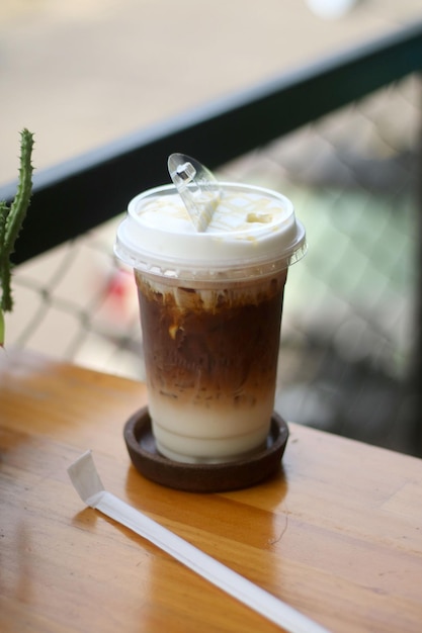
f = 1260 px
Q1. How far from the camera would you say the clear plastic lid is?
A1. Approximately 0.633 metres

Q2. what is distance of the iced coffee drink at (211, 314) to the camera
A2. Approximately 0.651 metres

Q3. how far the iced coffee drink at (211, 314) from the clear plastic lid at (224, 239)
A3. Approximately 0.043 metres

